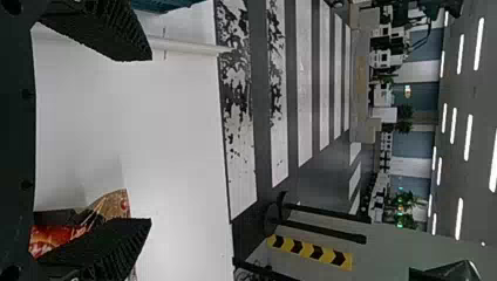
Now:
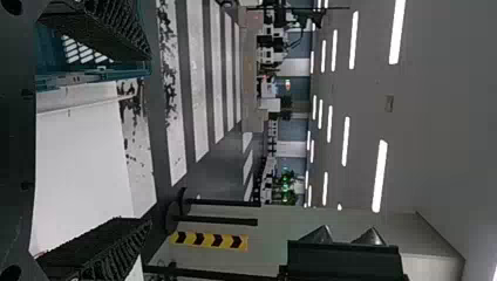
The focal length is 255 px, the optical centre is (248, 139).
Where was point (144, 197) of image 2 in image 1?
[246, 193]
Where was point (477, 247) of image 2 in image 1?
out of view
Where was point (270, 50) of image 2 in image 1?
[386, 53]
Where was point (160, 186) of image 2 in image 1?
[260, 186]
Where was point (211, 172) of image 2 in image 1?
[314, 180]
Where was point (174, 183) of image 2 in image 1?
[274, 184]
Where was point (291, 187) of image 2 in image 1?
[408, 212]
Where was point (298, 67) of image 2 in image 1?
[422, 71]
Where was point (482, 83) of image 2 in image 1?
out of view
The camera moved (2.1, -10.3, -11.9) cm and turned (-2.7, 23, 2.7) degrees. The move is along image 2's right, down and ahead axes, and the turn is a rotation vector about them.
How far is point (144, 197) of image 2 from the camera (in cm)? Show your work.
In image 1: (246, 193)
Lens distortion: small
With the camera's turn undone = (246, 193) rotated by (2.7, -23, -2.7) degrees = (141, 187)
Parallax in y = 187 - 197 = -10 px
Pixels from centre = 187 - 139 = 48 px
Depth = (focal length × move down - pixels from centre × move ahead) / parallax = (255 × (-10.3) - 48 × (-11.9)) / (-10) = (-2626.5 - (-571.2)) / (-10) = -2055.3 / (-10) = 205.5 cm
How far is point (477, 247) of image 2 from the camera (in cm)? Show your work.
In image 1: out of view, so can't triangulate
Estimated depth ≈ 204.2 cm
